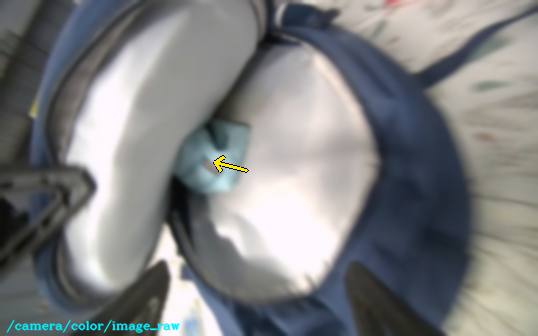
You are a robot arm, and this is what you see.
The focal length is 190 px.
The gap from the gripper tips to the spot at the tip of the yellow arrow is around 13.2 centimetres.
